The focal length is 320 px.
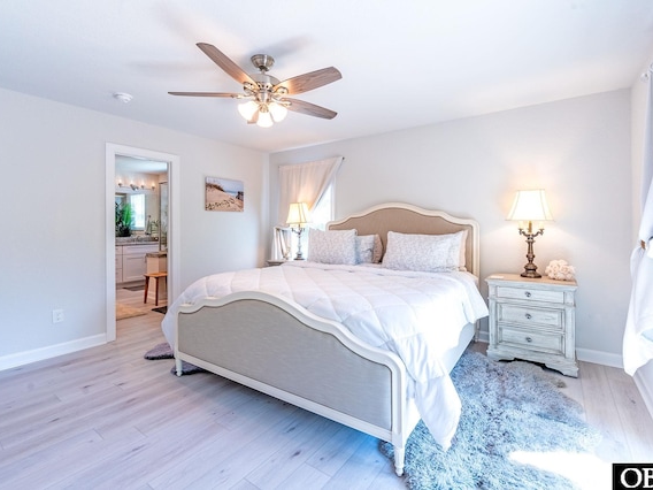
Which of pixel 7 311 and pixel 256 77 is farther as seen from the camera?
pixel 7 311

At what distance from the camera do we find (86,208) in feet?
10.5

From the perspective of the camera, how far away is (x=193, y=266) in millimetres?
4101

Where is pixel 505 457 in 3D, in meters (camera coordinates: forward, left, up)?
(1.58, -0.88, -1.05)

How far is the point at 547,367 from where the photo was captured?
257 cm

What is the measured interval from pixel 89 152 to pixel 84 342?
6.03ft

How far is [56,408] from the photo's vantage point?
2125 millimetres

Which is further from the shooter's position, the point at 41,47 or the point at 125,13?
the point at 41,47

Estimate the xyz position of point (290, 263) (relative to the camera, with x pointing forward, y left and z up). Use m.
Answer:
(3.67, 0.40, -0.22)

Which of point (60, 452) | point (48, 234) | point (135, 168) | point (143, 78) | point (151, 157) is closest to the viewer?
point (60, 452)

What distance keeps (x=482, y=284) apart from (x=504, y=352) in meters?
0.74

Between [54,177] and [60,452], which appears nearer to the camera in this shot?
[60,452]

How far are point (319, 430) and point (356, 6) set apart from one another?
232cm

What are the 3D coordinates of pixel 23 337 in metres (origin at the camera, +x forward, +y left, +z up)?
(2.86, 2.61, -0.80)

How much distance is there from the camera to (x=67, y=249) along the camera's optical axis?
10.1 ft

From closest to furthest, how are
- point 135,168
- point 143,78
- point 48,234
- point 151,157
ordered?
point 143,78, point 48,234, point 151,157, point 135,168

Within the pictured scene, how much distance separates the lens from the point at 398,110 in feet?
10.3

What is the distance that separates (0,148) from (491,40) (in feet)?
12.4

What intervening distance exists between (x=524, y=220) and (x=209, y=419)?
9.28 feet

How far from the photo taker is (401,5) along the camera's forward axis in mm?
1655

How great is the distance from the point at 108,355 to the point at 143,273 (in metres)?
4.19

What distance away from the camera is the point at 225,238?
4.47 m

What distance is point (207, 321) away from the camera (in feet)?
7.65
